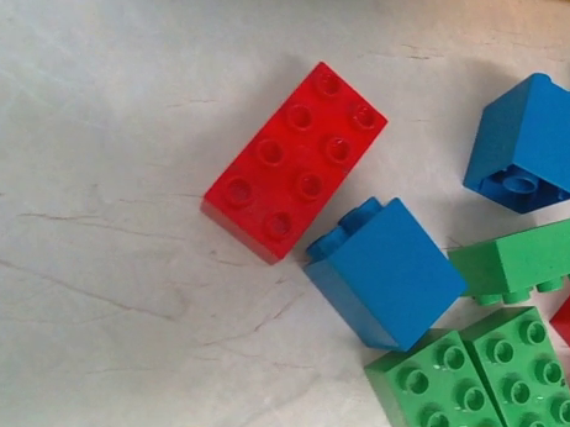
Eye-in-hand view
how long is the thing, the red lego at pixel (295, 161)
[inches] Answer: 2.5 inches
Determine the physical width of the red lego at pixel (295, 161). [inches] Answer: 1.2 inches
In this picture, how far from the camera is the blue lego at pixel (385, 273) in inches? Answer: 5.9 inches
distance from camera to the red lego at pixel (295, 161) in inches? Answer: 6.2 inches
